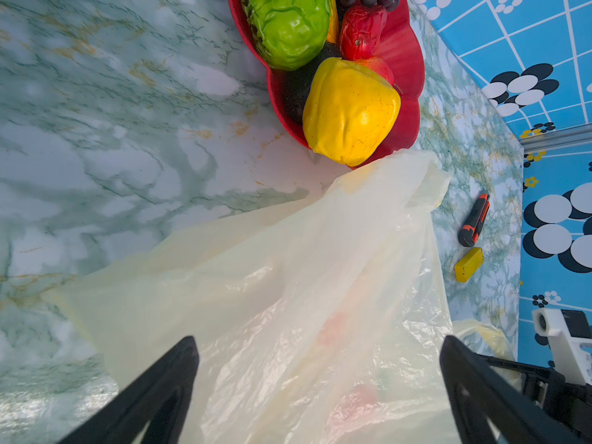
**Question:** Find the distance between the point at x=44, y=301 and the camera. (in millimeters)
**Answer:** Looks like 172 mm.

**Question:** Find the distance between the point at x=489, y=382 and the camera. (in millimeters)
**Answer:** Looks like 67 mm.

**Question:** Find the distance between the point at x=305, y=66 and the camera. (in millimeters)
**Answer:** Looks like 210 mm.

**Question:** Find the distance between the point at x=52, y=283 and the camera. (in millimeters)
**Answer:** Looks like 173 mm.

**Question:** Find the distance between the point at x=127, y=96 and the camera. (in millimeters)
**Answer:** Looks like 189 mm.

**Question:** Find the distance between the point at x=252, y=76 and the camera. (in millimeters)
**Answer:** Looks like 237 mm.

